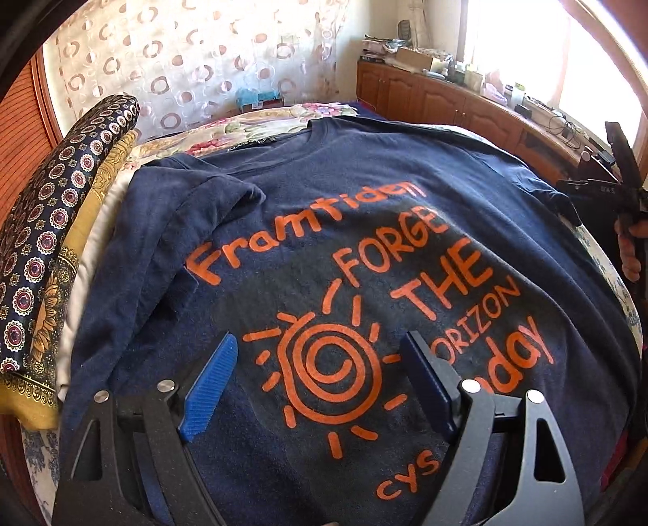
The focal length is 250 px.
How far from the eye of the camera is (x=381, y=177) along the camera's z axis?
0.679 ft

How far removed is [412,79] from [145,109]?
1865 mm

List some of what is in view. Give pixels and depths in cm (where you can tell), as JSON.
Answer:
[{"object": "patterned dark cushion", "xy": [53, 226]}, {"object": "navy T-shirt", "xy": [364, 226], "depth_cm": 16.5}]

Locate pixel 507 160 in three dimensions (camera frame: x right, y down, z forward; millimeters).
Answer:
(274, -163, 259)

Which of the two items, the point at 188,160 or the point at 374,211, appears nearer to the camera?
the point at 374,211

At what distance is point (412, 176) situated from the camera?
8.34 inches

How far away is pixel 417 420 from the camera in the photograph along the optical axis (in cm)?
9.5

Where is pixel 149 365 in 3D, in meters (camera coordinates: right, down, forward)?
(-0.090, 0.049, 0.106)

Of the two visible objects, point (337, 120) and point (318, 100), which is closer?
point (337, 120)

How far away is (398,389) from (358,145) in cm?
23.7

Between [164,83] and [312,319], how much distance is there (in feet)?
6.46

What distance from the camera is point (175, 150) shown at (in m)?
0.79

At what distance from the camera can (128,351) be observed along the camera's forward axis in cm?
10.5

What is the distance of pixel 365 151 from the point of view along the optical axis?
23.7 centimetres

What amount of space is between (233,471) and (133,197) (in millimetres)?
190

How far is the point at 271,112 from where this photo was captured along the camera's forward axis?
1.03 m

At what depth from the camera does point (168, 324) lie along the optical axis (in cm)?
12.1

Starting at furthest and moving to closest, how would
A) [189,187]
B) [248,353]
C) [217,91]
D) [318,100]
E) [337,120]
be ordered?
[318,100], [217,91], [337,120], [189,187], [248,353]
